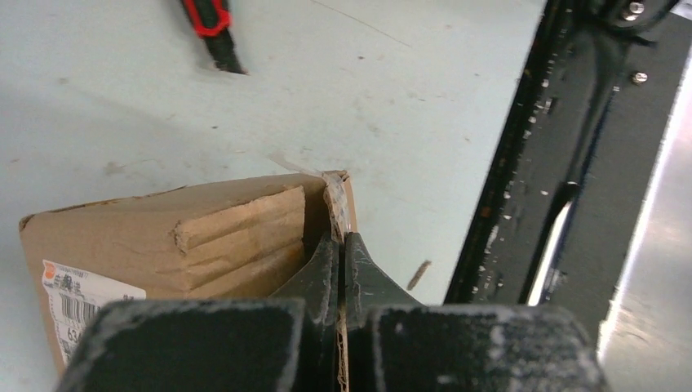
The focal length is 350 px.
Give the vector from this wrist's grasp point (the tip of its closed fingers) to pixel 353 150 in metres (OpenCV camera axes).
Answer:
(0.006, -0.053, 0.123)

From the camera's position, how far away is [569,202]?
29.0 centimetres

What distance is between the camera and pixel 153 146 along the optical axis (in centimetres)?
25.5

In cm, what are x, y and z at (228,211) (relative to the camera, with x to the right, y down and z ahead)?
(-3.7, 0.4, 10.7)

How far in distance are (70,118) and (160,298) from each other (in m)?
0.22

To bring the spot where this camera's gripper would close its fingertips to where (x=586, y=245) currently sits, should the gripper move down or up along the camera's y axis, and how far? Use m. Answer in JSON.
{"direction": "down", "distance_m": 0.023}

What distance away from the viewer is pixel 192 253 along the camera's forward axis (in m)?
0.10

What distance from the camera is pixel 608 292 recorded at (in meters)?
0.29

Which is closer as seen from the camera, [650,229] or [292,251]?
[292,251]

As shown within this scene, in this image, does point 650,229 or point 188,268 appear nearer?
point 188,268

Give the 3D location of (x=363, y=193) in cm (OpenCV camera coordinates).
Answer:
(1.2, -0.3, 27.3)

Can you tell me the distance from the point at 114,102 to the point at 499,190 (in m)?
0.30

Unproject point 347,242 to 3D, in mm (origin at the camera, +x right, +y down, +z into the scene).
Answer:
(-1, 17, 130)

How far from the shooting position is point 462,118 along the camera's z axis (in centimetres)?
28.4

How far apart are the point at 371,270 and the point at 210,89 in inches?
8.62

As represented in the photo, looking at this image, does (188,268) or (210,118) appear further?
(210,118)

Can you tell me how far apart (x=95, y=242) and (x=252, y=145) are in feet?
0.51

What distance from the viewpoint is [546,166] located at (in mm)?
289

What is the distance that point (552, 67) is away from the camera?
0.29 m

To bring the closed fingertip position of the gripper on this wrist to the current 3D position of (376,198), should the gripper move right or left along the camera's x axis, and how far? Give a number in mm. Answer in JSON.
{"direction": "right", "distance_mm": 24}

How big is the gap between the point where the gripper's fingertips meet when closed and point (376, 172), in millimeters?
133

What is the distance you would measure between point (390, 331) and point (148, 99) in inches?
11.06

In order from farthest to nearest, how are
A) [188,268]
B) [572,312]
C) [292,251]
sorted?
1. [572,312]
2. [292,251]
3. [188,268]

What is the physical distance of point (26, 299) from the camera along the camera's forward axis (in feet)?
0.79

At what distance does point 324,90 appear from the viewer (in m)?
0.27

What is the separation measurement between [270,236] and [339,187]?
37 mm

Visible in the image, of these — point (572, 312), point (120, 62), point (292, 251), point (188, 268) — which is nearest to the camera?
point (188, 268)
